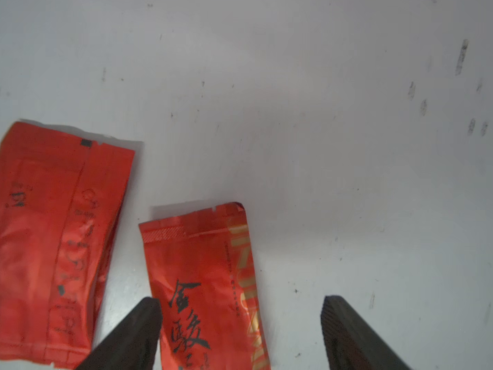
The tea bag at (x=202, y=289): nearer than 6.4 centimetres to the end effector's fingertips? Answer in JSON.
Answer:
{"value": true}
